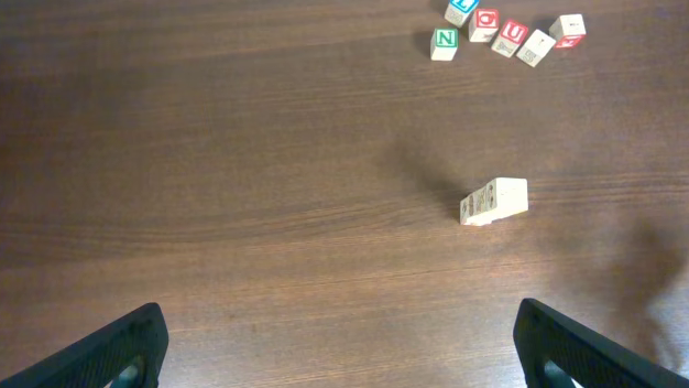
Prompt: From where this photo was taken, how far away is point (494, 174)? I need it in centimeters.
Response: ~47 cm

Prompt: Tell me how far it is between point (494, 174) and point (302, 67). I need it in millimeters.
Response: ~304 mm

